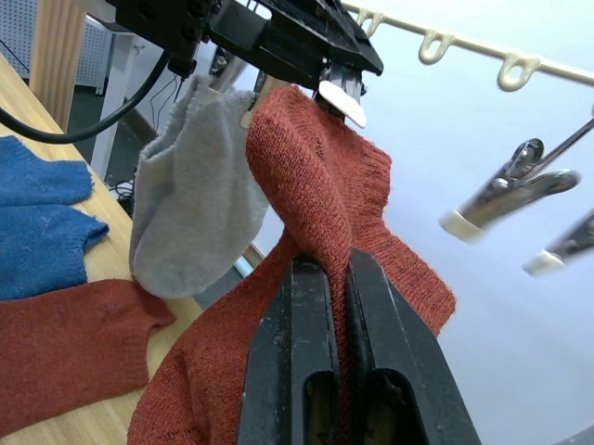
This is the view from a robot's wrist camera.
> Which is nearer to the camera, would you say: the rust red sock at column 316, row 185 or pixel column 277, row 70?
the rust red sock at column 316, row 185
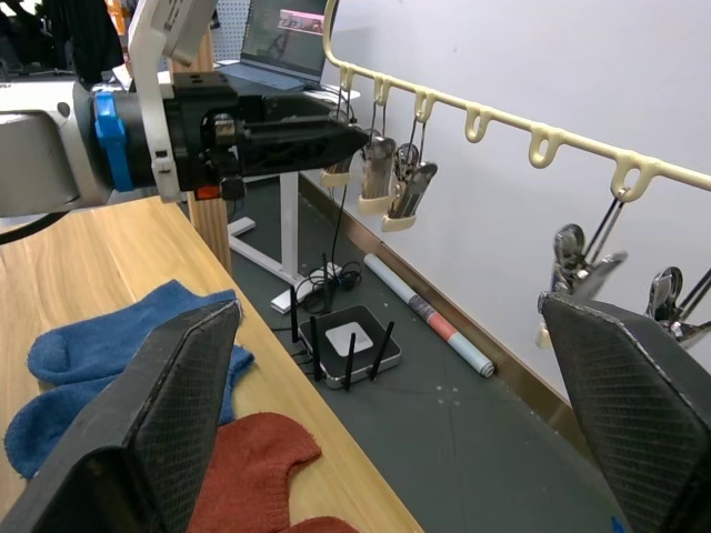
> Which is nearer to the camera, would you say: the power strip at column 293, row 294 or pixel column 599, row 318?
pixel column 599, row 318
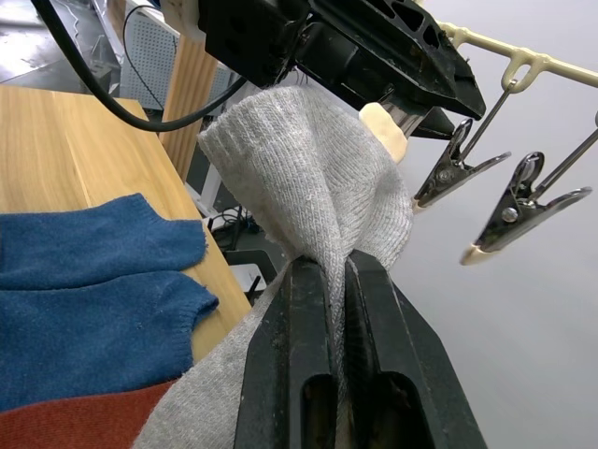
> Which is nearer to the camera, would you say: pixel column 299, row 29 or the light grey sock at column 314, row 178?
the light grey sock at column 314, row 178
